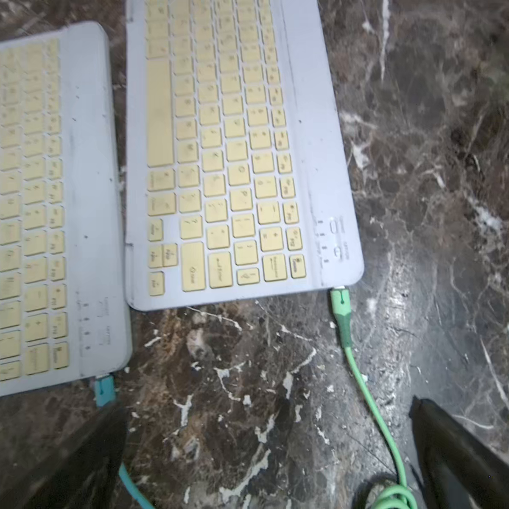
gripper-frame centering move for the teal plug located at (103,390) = Left by 9.6 centimeters / down by 5.2 centimeters.
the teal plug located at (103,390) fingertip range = 12.1 centimeters.
